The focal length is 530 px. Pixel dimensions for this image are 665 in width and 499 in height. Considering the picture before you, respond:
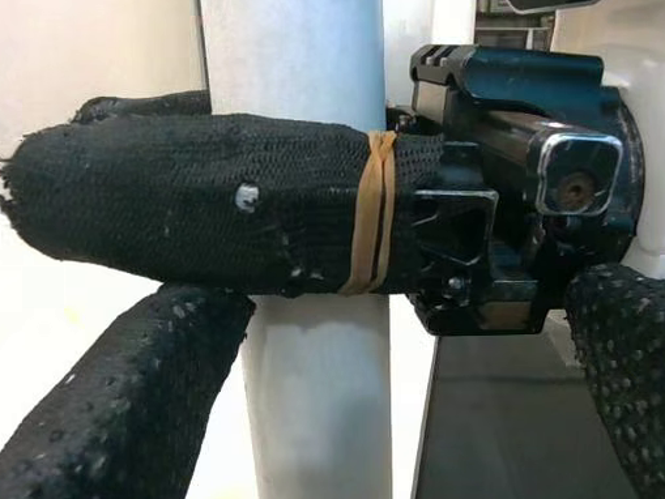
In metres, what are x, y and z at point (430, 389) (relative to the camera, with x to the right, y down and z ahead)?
(0.076, 0.109, 0.408)

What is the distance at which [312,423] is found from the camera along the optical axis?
119 mm

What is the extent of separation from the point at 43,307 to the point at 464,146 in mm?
514

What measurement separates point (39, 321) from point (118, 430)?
486 mm

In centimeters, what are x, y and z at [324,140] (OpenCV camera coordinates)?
(-0.1, -1.8, 8.5)

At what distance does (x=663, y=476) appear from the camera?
0.068 meters

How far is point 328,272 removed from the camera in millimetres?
90

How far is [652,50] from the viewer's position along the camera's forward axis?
0.332 ft

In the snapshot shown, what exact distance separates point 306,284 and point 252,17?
0.047 metres

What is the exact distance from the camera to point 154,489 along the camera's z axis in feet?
0.215

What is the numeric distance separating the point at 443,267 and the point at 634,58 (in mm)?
60

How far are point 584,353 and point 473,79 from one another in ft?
0.186

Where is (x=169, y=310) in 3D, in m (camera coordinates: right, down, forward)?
(-0.023, 0.009, 0.076)

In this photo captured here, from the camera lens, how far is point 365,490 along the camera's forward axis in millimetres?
128

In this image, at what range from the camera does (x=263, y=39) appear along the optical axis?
0.092 meters

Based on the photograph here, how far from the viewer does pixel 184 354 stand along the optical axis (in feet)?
0.246

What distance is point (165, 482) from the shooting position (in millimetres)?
68

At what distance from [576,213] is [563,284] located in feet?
0.064
